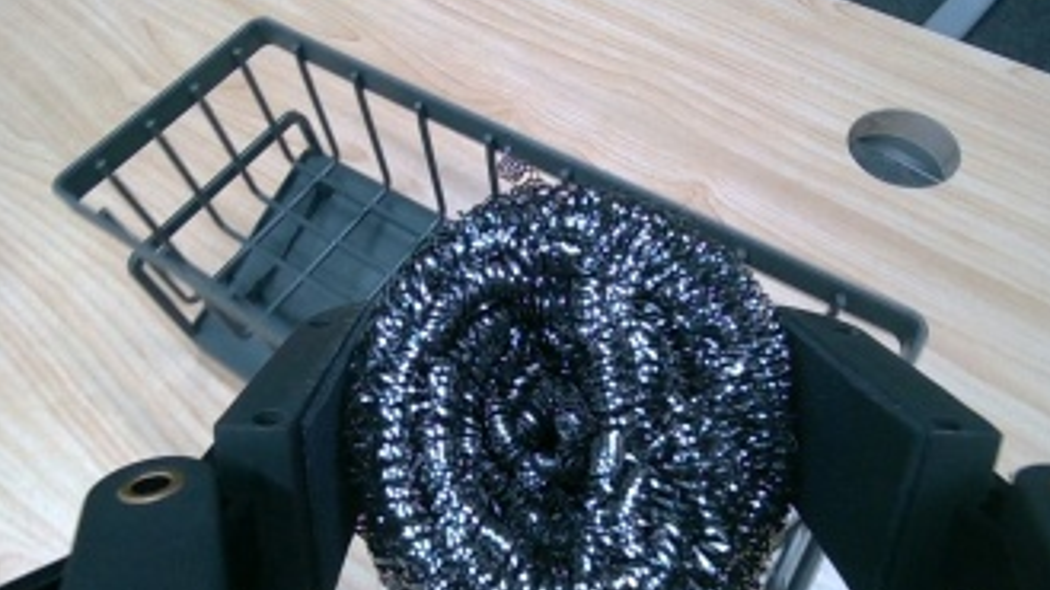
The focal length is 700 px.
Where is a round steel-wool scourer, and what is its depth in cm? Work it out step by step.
Position in the image: (569, 435)
Endpoints: (356, 372), (785, 506)
Size in pixels = sqrt((785 - 356)^2 + (506 - 372)^2) = 449 px
Physical size: about 5.4 cm
Depth = focal length * physical size / size in pixels = 700 * 5.4 / 449 = 8.4 cm
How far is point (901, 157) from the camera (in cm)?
32.4
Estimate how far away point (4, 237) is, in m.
0.335
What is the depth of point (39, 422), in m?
0.283
